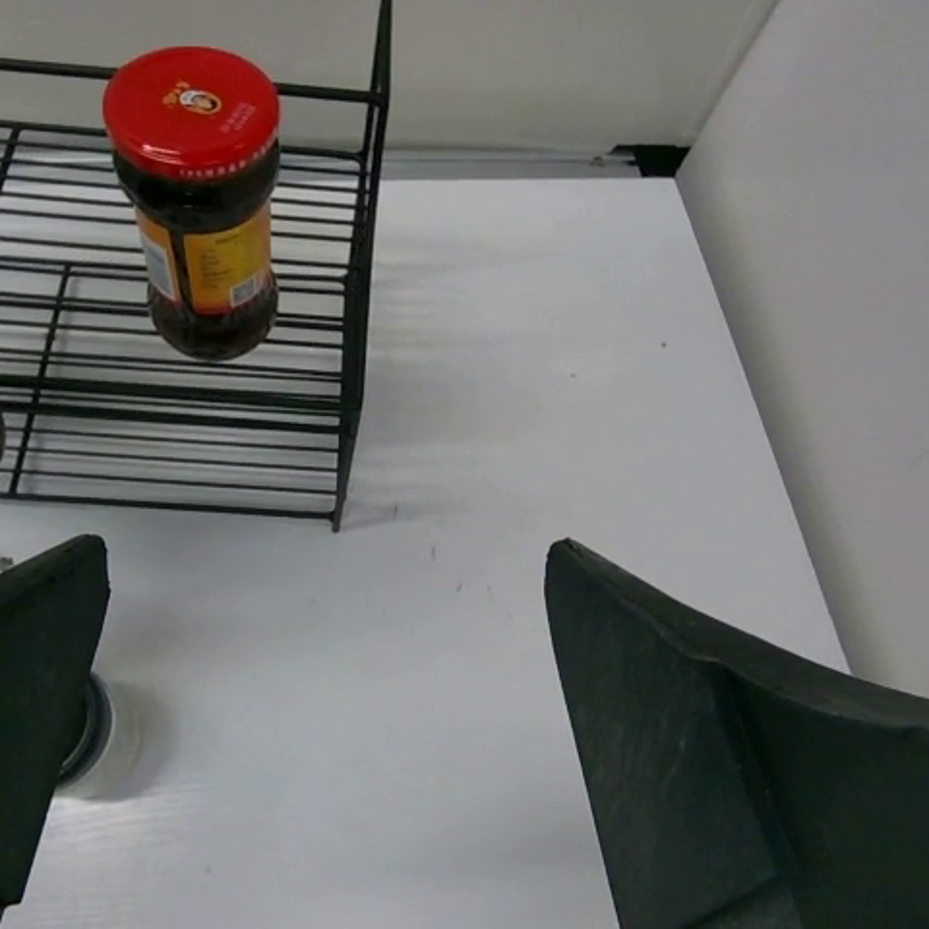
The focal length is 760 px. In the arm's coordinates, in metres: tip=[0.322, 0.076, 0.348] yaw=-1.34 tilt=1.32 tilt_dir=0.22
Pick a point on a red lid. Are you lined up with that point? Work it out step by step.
Red lid: pixel (190, 115)
Where the gripper would land if lowered straight down: (318, 736)
Offset right in the image: about -0.053 m
Offset up in the image: about 0.188 m
Image right, in the arm's axes = (cos(yaw), sin(yaw)) = (cos(-1.34), sin(-1.34)) = (0.229, -0.973)
Image up, in the arm's axes = (-sin(yaw), cos(yaw)) = (0.973, 0.229)
Move = offset right * image right + offset up * image up = -0.053 * (0.229, -0.973) + 0.188 * (0.973, 0.229) = (0.171, 0.095) m
New position = tip + move = (0.322, 0.076) + (0.171, 0.095) = (0.493, 0.171) m
Length of the move = sqrt(0.171^2 + 0.095^2) = 0.196 m
Lined up (within 0.02 m)? 0.196 >= 0.02, so no
